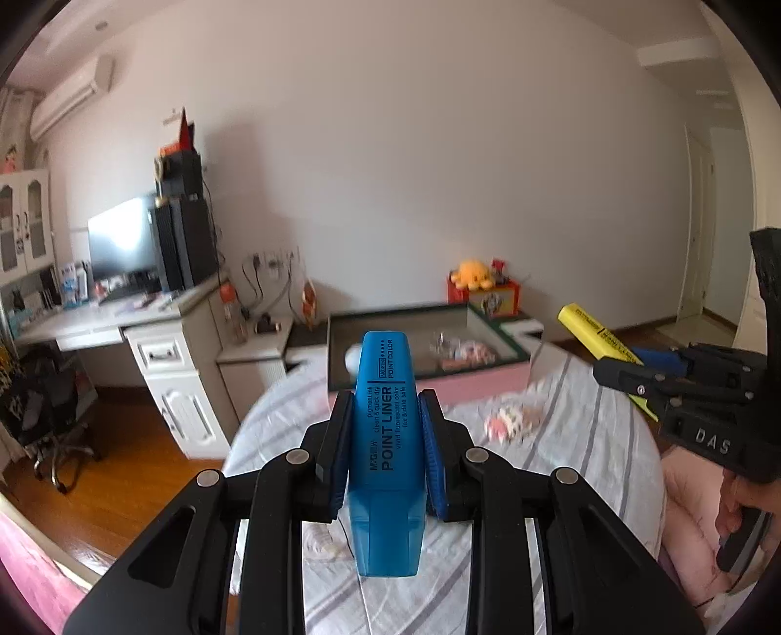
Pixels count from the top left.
Question: If a cord tied at the lens exactly reached the plush toy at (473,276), would it be too short for the yellow highlighter at (600,342)?
Answer: no

Question: To push the blue highlighter at (386,492) away from the yellow highlighter at (600,342), should I put my hand on the right or left side of the blue highlighter at (386,492), as seen from the camera?
Answer: right

Question: If detections are sorted by top-left-origin y in descending order, which comes first, the plush toy or the blue highlighter at (386,492)?
Answer: the blue highlighter

Question: A gripper sweeps horizontally across the image from the right edge to the left edge. Which does it pass first, the yellow highlighter at (600,342) or the blue highlighter at (386,492)?
Answer: the yellow highlighter

